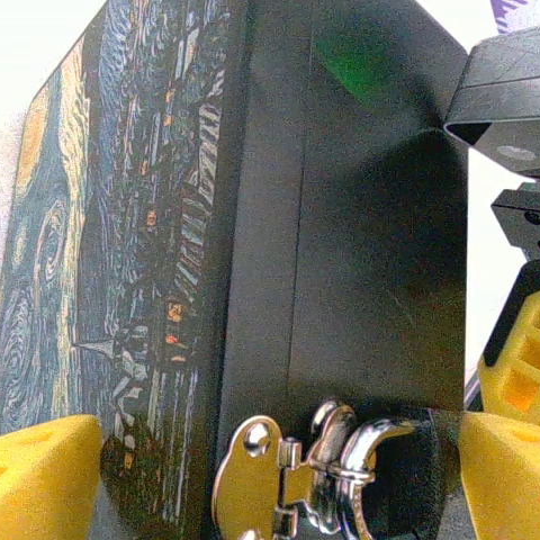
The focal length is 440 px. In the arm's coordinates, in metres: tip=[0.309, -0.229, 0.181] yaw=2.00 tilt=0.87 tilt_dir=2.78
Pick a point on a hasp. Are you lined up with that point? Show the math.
Hasp: at (245, 467)
Spot straight below the gripper: (279, 438)
Offset right in the image: about -0.019 m
Offset up in the image: about 0.001 m
Image right, in the arm's axes = (cos(yaw), sin(yaw)) = (cos(2.00), sin(2.00)) = (-0.416, 0.909)
Image up, in the arm's axes = (-sin(yaw), cos(yaw)) = (-0.909, -0.416)
Move = offset right * image right + offset up * image up = -0.019 * (-0.416, 0.909) + 0.001 * (-0.909, -0.416) = (0.007, -0.018) m
Goal = tip + move = (0.309, -0.229) + (0.007, -0.018) = (0.316, -0.247) m
Length of the move = sqrt(0.007^2 + (-0.018)^2) = 0.019 m
Lined up (within 0.02 m)? 0.019 < 0.02, so yes
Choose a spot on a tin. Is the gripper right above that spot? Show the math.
Tin: at (350, 225)
Spot straight below the gripper: (279, 438)
Offset right in the image: about 0.006 m
Offset up in the image: about 0.044 m
Image right, in the arm's axes = (cos(yaw), sin(yaw)) = (cos(2.00), sin(2.00)) = (-0.416, 0.909)
Image up, in the arm's axes = (-sin(yaw), cos(yaw)) = (-0.909, -0.416)
Move = offset right * image right + offset up * image up = 0.006 * (-0.416, 0.909) + 0.044 * (-0.909, -0.416) = (-0.042, -0.013) m
Goal = tip + move = (0.309, -0.229) + (-0.042, -0.013) = (0.267, -0.242) m
Length of the move = sqrt((-0.042)^2 + (-0.013)^2) = 0.044 m
Lined up (within 0.02 m)? 0.044 >= 0.02, so no
